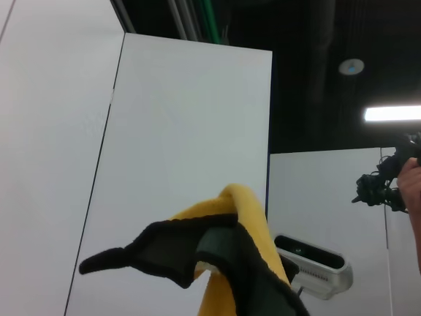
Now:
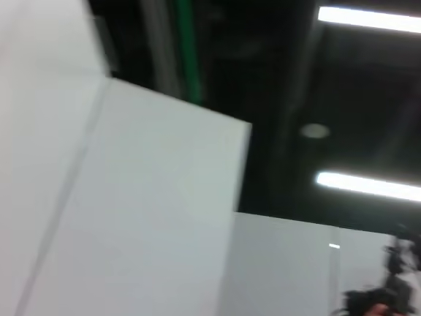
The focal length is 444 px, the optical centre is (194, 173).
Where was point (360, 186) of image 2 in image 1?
[409, 115]
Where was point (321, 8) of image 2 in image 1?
out of view
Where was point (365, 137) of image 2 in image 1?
[406, 62]
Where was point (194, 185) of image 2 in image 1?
[227, 121]
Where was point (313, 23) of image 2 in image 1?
out of view
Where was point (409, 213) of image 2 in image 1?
out of view
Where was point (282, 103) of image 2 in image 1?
[312, 43]
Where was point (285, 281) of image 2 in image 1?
[338, 210]
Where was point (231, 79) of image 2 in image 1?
[255, 29]
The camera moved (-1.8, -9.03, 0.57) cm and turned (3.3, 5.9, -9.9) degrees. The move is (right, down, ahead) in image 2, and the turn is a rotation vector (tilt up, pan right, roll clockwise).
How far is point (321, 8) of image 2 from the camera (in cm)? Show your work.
Match in image 1: out of view, so can't triangulate
Depth by eye ≈ 252.2 cm
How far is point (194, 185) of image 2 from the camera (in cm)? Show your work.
Match in image 1: (227, 121)
Lens distortion: small
Corrected for the turn = (227, 121) rotated by (-3.3, -5.9, 9.9) degrees = (188, 149)
Disparity in y = 149 − 185 = -36 px
Pixels from centre = 149 − 173 = -24 px
Depth = (focal length × move down − pixels from centre × move ahead) / disparity = (444 × (-9.03) − (-24) × 0.57) / (-36) = (-4009.32 − (-13.68)) / (-36) = -3995.64 / (-36) = 111.0 cm
